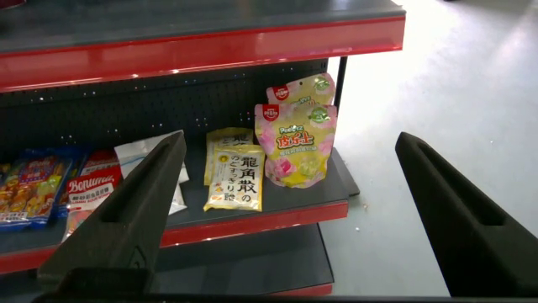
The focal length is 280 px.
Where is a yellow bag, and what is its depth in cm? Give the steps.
Pixel: (239, 178)
Edges: (212, 177), (262, 179)
Size in the image = √((262 − 212)² + (179 − 177)²) = 50 px
Physical size ≈ 12.0 cm
Distance from the camera = focal length × physical size ÷ size in the image = 280 × 12.0 ÷ 50 = 67.2 cm
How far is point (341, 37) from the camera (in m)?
0.332
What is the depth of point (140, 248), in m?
0.083
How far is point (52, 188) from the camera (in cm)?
66.1
